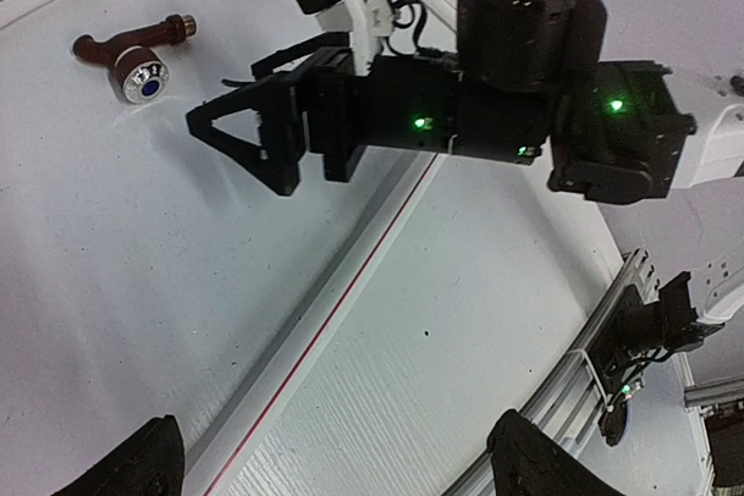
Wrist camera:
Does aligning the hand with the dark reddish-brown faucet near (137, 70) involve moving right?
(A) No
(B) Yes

(A)

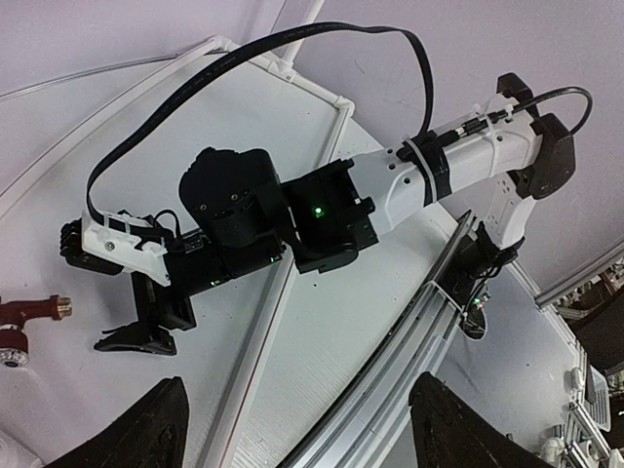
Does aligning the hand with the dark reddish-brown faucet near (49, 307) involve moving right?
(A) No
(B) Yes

(A)

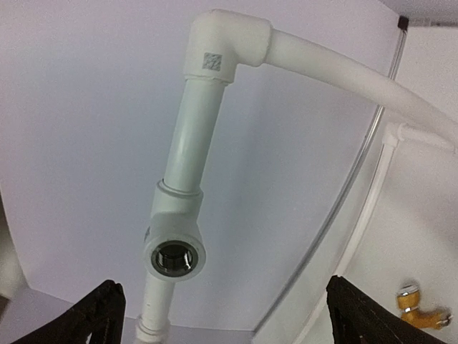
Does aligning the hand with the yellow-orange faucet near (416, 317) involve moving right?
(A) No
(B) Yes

(B)

